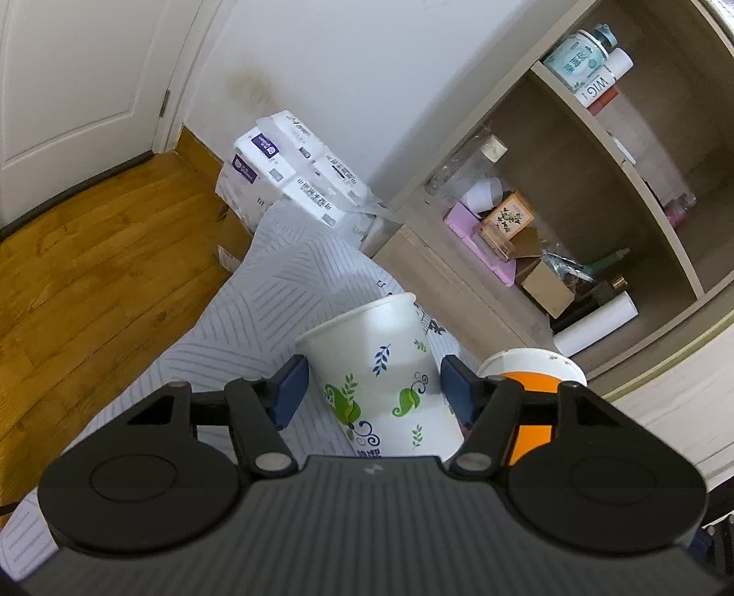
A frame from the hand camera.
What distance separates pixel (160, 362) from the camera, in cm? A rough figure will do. Pixel (160, 362) lies at roughly 14 centimeters from the camera.
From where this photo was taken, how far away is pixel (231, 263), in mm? Pixel (231, 263) has a depth from the camera of 986 millimeters.
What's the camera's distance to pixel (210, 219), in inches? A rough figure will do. Pixel (210, 219) sits 43 inches from the camera.
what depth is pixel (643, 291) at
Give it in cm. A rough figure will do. Pixel (643, 291) sits 54 centimeters from the camera.
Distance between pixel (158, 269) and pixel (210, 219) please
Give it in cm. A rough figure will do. Between pixel (158, 269) and pixel (210, 219), the distance is 29 centimeters.
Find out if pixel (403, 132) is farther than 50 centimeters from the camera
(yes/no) yes
